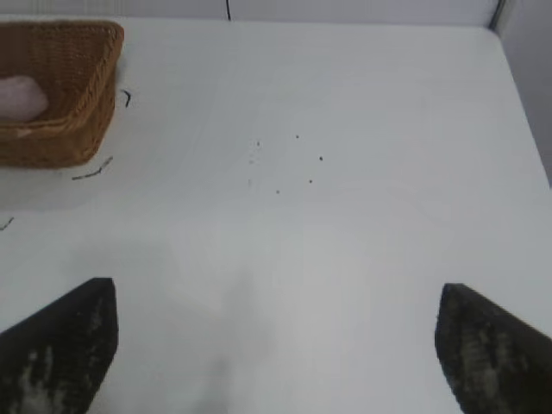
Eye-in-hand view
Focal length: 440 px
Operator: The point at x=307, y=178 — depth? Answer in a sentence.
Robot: The point at x=307, y=178 sits about 46.3 cm away.
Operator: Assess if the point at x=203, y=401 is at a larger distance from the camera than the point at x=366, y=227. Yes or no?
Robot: no
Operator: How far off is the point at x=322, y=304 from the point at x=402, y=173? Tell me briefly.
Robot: roughly 17.7 cm
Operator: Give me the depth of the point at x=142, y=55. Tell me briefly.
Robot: Around 62.2 cm.
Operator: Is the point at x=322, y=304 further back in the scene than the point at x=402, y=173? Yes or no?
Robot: no
